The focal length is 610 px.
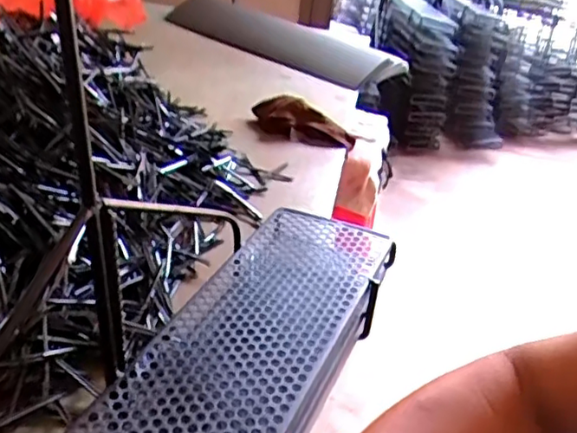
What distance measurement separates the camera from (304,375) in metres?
0.497

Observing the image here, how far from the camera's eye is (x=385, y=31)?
1.847 metres

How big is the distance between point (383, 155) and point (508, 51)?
52.13 inches

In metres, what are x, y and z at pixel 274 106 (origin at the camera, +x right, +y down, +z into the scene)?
(-0.024, -0.180, 1.003)

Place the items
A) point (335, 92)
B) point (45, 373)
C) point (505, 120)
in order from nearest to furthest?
point (45, 373), point (335, 92), point (505, 120)

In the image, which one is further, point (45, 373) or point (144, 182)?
point (144, 182)

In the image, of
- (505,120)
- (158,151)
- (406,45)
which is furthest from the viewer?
(505,120)

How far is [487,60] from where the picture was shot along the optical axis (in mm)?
2155

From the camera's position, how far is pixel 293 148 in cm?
97.9

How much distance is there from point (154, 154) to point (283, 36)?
65.7 cm

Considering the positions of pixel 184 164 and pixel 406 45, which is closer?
pixel 184 164

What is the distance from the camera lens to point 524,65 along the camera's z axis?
8.227ft

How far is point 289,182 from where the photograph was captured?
0.913 metres

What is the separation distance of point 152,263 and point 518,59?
2.187 metres

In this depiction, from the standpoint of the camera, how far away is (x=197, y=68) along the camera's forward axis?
1.217 meters

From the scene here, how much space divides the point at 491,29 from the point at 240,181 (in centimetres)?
147.2

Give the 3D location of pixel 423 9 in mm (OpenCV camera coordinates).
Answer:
(365, -559, 1649)

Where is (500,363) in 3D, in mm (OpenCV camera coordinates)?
(122, 85, 351)

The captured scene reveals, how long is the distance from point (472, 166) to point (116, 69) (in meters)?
1.603

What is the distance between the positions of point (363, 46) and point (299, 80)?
0.246 m

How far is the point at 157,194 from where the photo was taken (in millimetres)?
783

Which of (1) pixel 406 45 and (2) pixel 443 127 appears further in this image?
(2) pixel 443 127

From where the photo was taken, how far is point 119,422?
0.448 m
